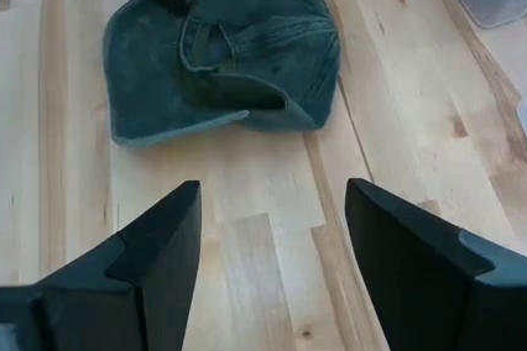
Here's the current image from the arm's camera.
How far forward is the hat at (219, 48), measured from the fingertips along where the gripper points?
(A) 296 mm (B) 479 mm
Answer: (A)
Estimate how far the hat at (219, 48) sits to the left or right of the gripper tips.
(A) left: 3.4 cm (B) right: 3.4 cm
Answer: (A)
